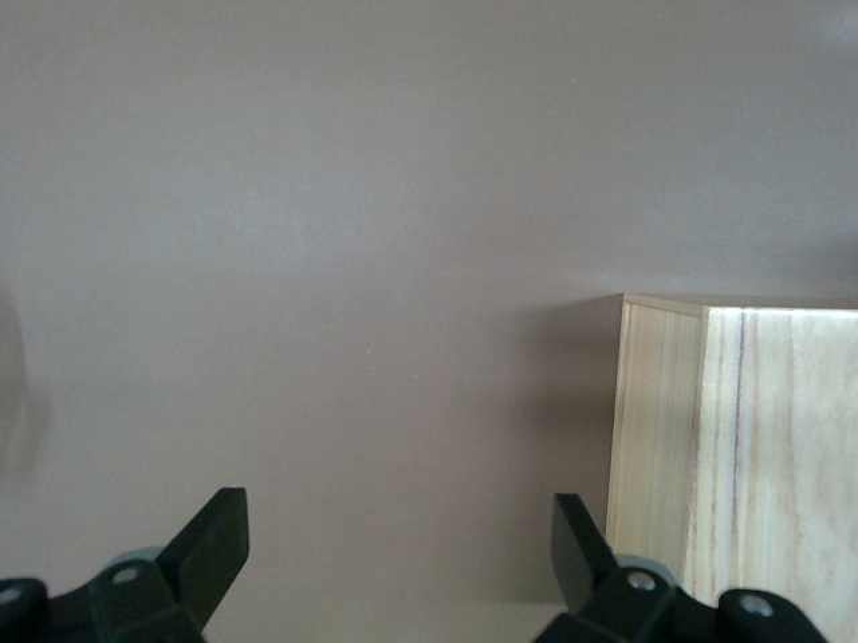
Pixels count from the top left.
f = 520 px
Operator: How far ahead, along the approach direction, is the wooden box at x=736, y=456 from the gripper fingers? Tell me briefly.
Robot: Close to 264 mm.
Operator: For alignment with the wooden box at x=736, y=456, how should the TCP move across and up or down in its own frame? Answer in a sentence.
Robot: The gripper should go 265 mm right and 69 mm down.
